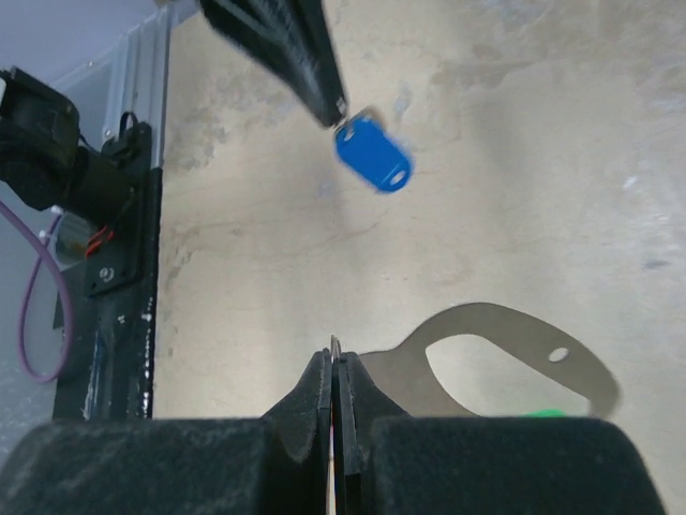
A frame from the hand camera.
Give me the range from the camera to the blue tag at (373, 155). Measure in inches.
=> The camera is 8.3 inches from the blue tag at (373, 155).
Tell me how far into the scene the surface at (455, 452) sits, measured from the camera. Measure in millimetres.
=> Looks like 33 millimetres.
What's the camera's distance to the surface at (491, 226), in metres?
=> 0.306 metres from the camera.
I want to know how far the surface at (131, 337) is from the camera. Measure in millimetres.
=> 413 millimetres, roughly.
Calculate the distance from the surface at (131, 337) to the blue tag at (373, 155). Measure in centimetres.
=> Estimated: 31.0 centimetres.
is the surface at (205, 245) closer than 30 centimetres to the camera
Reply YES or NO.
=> NO
